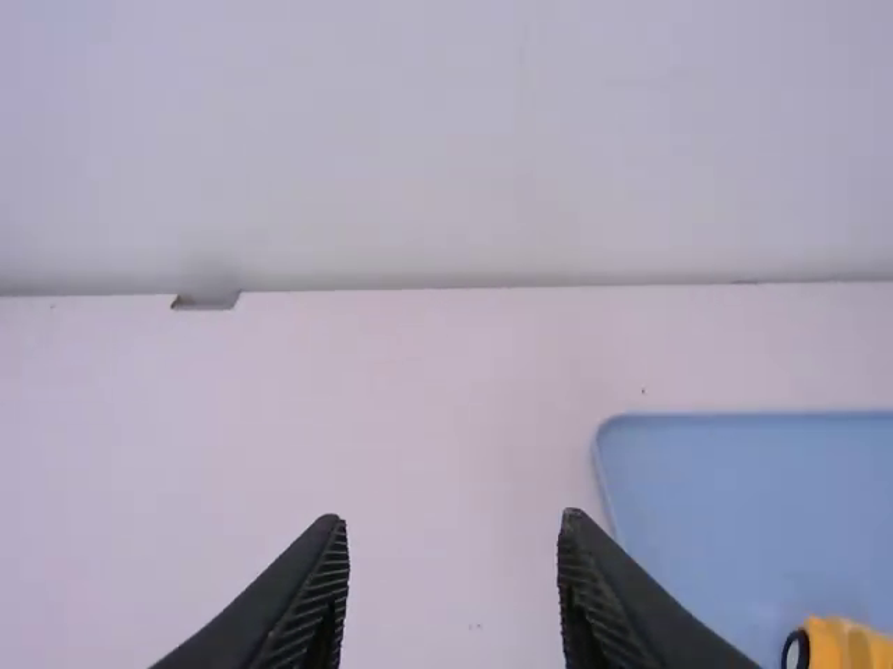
### What's the sideways correction so the jaws line up with the yellow car @ 826,641 in centimetres?
right by 18.2

### Would the yellow car @ 826,641 remain out ahead of the end effector after it moves 5 cm forward? Write 1 for yes and 0 for no.
1

### Robot, how far up or down in your own frame do you need to shift to line up with the yellow car @ 826,641 in centimetres?
down by 17.3

